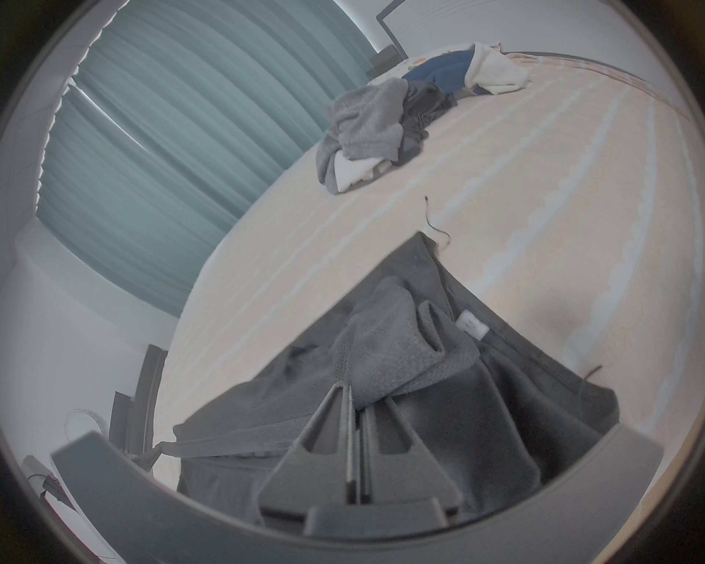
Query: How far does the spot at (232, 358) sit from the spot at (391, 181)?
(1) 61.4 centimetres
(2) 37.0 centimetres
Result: (2) 37.0 centimetres
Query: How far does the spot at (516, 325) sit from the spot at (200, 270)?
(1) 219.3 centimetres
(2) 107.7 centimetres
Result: (1) 219.3 centimetres
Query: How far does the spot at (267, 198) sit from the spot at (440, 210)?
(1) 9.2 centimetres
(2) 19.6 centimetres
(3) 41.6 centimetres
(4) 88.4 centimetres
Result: (4) 88.4 centimetres
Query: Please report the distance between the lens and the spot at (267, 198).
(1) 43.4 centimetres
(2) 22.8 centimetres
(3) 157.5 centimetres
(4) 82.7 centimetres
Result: (4) 82.7 centimetres
